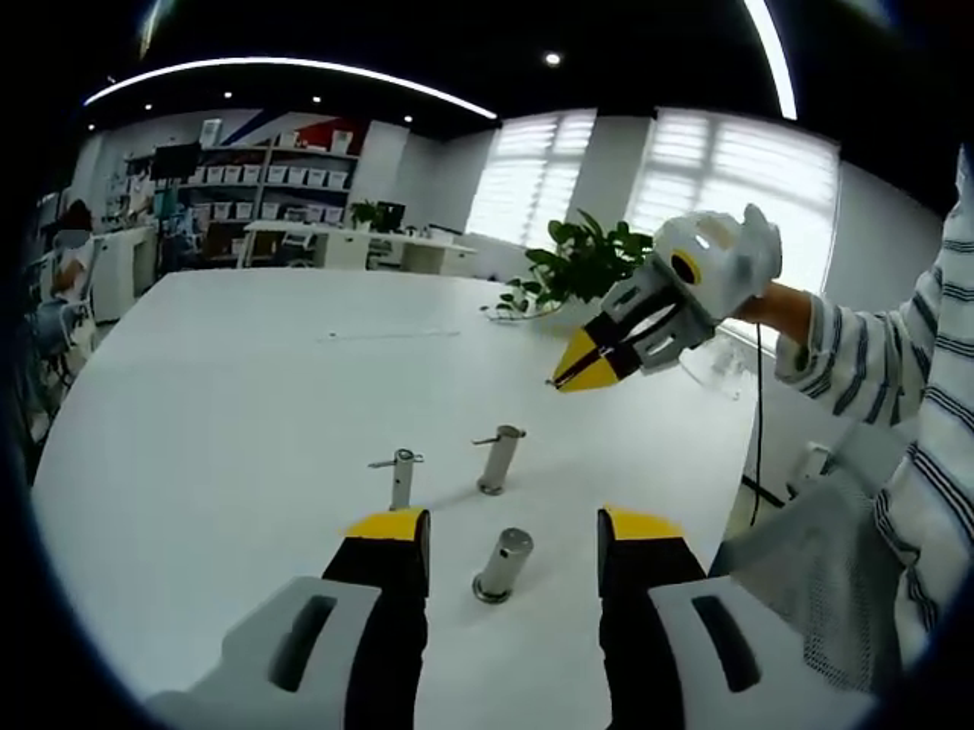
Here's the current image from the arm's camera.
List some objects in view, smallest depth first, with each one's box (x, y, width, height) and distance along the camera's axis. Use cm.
green potted plant: [493, 210, 160, 109]; 81.6 cm
white desk: [237, 221, 239, 56]; 248.2 cm
white storage bin: [266, 166, 22, 18]; 311.1 cm
white window blind: [466, 110, 129, 138]; 332.3 cm
white storage bin: [327, 170, 22, 20]; 382.5 cm

